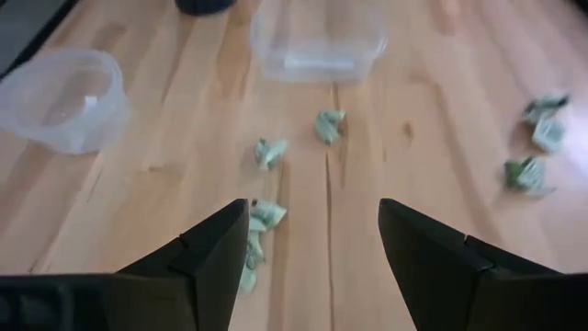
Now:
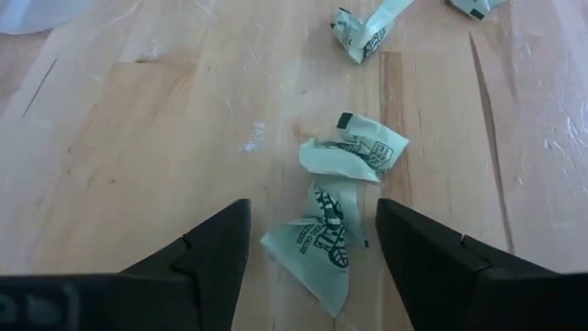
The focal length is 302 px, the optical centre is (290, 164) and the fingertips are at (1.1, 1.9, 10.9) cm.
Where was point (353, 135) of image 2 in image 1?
[259, 209]
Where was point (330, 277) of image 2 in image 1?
[246, 275]
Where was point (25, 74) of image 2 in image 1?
[85, 178]
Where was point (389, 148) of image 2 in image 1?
[275, 214]
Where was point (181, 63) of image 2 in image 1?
[175, 171]
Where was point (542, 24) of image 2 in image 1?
[362, 146]
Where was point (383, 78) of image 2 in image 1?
[280, 176]
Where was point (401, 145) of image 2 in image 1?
[282, 213]
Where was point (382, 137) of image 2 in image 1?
[273, 209]
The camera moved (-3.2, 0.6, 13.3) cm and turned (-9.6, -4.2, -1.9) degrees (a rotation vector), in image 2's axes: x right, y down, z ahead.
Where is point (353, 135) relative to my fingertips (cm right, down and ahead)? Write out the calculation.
Match in image 1: (259, 209)
Lens distortion: small
With the camera's turn undone = (259, 209) rotated by (9.6, 4.2, 1.9) degrees = (281, 157)
Disparity in x = 281 − 353 = -72 px
Pixels from centre = 281 − 290 = -9 px
Depth = (focal length × move right − pixels from centre × move ahead) / disparity = (302 × (-3.2) − (-9) × 13.3) / (-72) = (-966.4 − (-119.7)) / (-72) = -846.7 / (-72) = 11.8 cm
Right of the camera = (x − centre x) × depth / focal length = (353 − 290) × 11.8 / 302 = 2.5 cm
Down from the camera = (y − centre y) × depth / focal length = (135 − 164) × 11.8 / 302 = -1.1 cm
Offset = (right, down, depth) − fingertips = (2.5, -1.1, 11.8) − (1.1, 1.9, 10.9) = (1.4, -3.0, 0.9) cm
Would closing now pinch that exact spot? no
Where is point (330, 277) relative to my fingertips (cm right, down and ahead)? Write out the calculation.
Match in image 1: (246, 275)
Lens distortion: small
With the camera's turn undone = (246, 275) rotated by (9.6, 4.2, 1.9) degrees = (267, 219)
Disparity in x = 267 − 330 = -63 px
Pixels from centre = 267 − 290 = -23 px
Depth = (focal length × move right − pixels from centre × move ahead) / disparity = (302 × (-3.2) − (-23) × 13.3) / (-63) = (-966.4 − (-305.9)) / (-63) = -660.5 / (-63) = 10.5 cm
Right of the camera = (x − centre x) × depth / focal length = (330 − 290) × 10.5 / 302 = 1.4 cm
Down from the camera = (y − centre y) × depth / focal length = (277 − 164) × 10.5 / 302 = 3.9 cm
Offset = (right, down, depth) − fingertips = (1.4, 3.9, 10.5) − (1.1, 1.9, 10.9) = (0.3, 2.0, -0.4) cm
Would closing now pinch that exact spot? no
